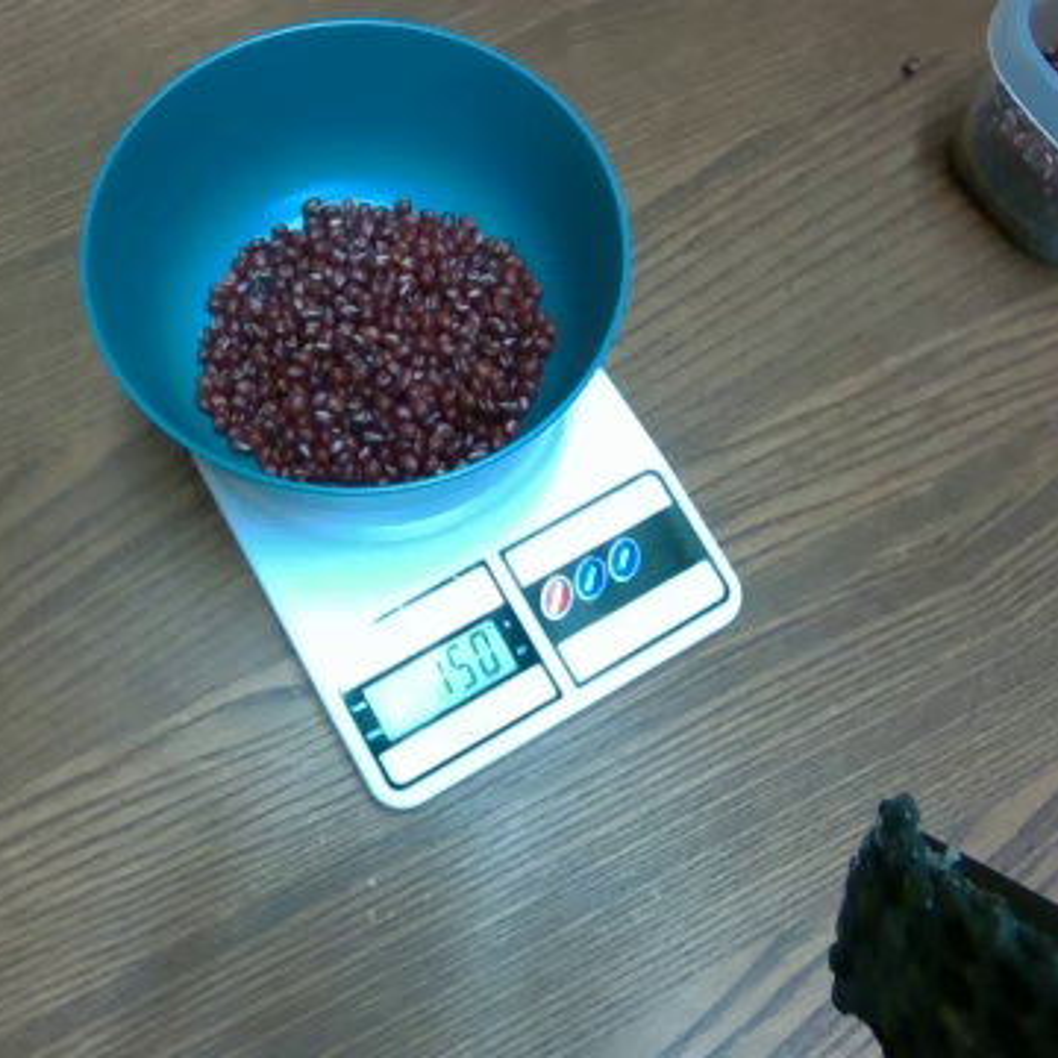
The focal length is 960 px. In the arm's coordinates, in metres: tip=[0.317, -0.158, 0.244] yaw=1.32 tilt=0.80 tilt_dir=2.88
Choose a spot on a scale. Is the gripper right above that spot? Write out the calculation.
Scale: pixel (621, 615)
Where the gripper would land: (396, 872)
Error right in the picture ≈ 0.080 m
Error up in the picture ≈ 0.087 m
Picture right, in the arm's axes = (cos(yaw), sin(yaw)) = (cos(1.32), sin(1.32)) = (0.248, 0.969)
Picture up, in the arm's axes = (-sin(yaw), cos(yaw)) = (-0.969, 0.248)
Move = error right × picture right + error up × picture up = 0.080 × (0.248, 0.969) + 0.087 × (-0.969, 0.248) = (-0.064, 0.099) m
Goal = tip + move = (0.317, -0.158) + (-0.064, 0.099) = (0.253, -0.059) m
Length of the move = √((-0.064)² + 0.099²) = 0.118 m
Lined up (within 0.02 m)? 0.118 ≥ 0.02, so no
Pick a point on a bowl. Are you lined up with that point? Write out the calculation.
Bowl: pixel (136, 204)
Where the gripper would land: (396, 872)
Error right in the picture ≈ -0.088 m
Error up in the picture ≈ 0.205 m
Picture right, in the arm's axes = (cos(yaw), sin(yaw)) = (cos(1.32), sin(1.32)) = (0.248, 0.969)
Picture up, in the arm's axes = (-sin(yaw), cos(yaw)) = (-0.969, 0.248)
Move = error right × picture right + error up × picture up = -0.088 × (0.248, 0.969) + 0.205 × (-0.969, 0.248) = (-0.220, -0.034) m
Goal = tip + move = (0.317, -0.158) + (-0.220, -0.034) = (0.097, -0.192) m
Length of the move = √((-0.220)² + (-0.034)²) = 0.223 m
Lined up (within 0.02 m)? 0.223 ≥ 0.02, so no
